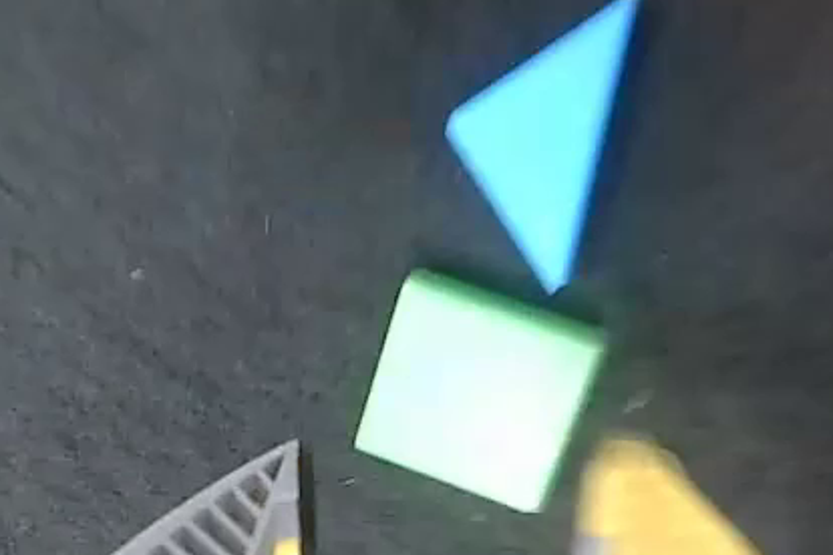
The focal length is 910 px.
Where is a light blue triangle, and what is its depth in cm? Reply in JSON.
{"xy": [558, 135], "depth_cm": 14.7}
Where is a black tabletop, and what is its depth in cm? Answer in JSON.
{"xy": [37, 163], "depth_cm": 20.2}
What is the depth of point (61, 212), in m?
0.20
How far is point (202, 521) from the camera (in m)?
0.11
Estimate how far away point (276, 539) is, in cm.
11.3
